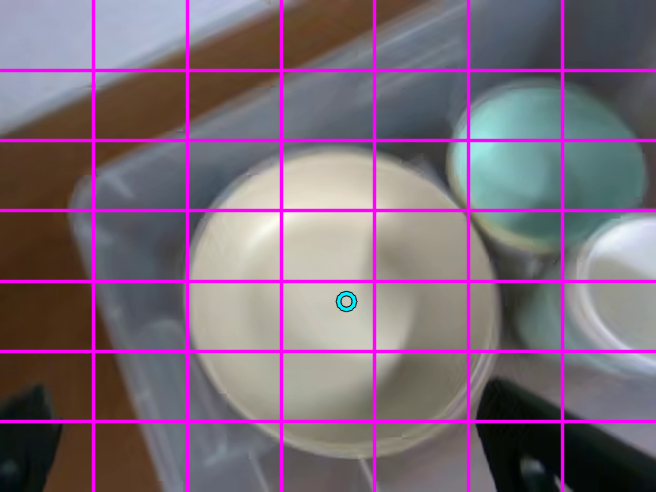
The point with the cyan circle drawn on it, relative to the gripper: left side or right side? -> right
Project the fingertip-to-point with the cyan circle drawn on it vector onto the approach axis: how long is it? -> 216 millimetres
